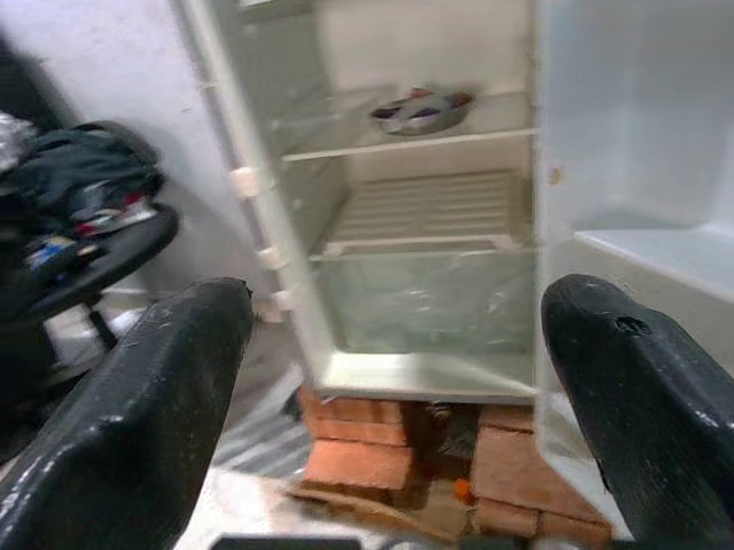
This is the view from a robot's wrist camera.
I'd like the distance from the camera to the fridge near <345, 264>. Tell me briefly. About 79.5 cm from the camera.
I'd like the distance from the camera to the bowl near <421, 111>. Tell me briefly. About 67.5 cm from the camera.
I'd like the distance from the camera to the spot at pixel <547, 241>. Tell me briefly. About 45.1 cm from the camera.
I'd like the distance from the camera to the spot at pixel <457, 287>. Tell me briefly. About 77.3 cm from the camera.
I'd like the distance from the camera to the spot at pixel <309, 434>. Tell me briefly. About 104.4 cm from the camera.
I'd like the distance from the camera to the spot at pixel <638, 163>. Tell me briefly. About 41.2 cm from the camera.
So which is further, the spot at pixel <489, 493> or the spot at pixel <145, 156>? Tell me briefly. The spot at pixel <145, 156>.
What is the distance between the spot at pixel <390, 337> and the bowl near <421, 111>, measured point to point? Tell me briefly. It comes to 40.0 cm.
